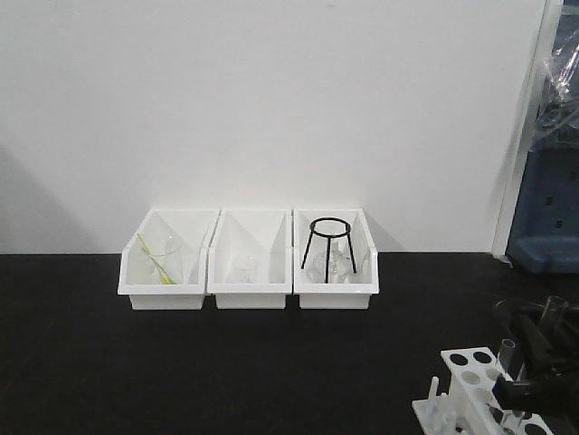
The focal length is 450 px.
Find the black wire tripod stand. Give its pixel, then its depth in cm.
(313, 222), 98.9 cm
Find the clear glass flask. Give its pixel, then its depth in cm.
(340, 271), 92.0 cm
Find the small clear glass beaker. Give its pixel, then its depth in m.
(245, 265), 0.970 m
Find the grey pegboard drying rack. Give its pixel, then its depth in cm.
(544, 236), 98.5 cm
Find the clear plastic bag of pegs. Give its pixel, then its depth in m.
(556, 125), 0.821 m
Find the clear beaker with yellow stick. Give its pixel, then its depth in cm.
(166, 259), 99.0 cm
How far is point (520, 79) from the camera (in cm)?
87.9
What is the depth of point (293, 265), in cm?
82.1
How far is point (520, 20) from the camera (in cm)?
83.3
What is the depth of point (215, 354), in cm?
74.3
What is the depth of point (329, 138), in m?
0.92
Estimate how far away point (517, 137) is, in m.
0.92
